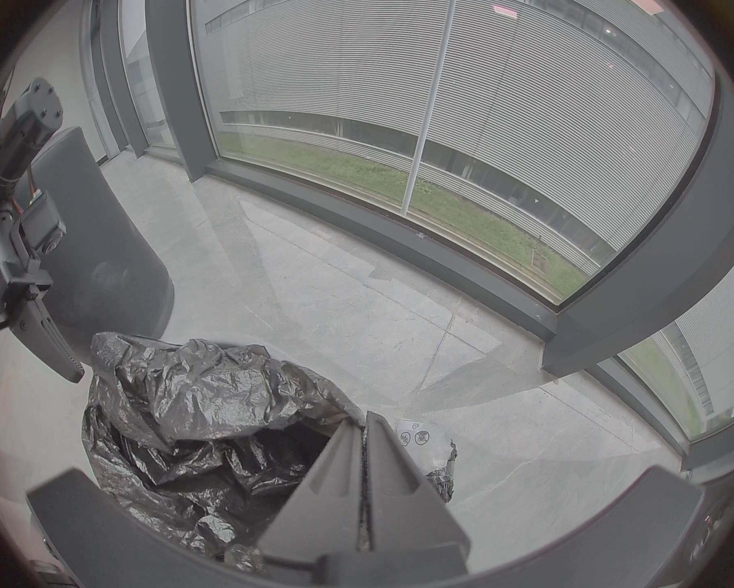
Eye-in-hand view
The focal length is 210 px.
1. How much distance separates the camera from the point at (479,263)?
0.507 m, roughly.
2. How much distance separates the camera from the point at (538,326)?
0.440 m, roughly.
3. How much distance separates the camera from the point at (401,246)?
0.518 m, roughly.
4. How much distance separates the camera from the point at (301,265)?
0.504 m, roughly.
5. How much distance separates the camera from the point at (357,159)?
0.496 m, roughly.
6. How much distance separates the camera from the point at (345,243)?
0.552 m, roughly.
